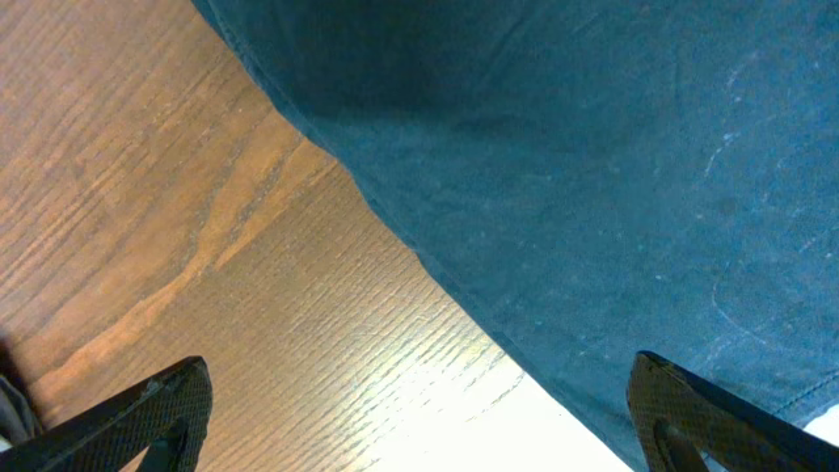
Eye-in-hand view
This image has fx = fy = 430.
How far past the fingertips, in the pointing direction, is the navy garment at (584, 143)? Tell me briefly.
Roughly 15.0cm ahead of the tips.
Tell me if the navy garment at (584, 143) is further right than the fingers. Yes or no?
yes
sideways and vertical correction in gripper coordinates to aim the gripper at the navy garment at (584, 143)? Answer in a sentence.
You'd move 8.7cm right and 2.2cm up.
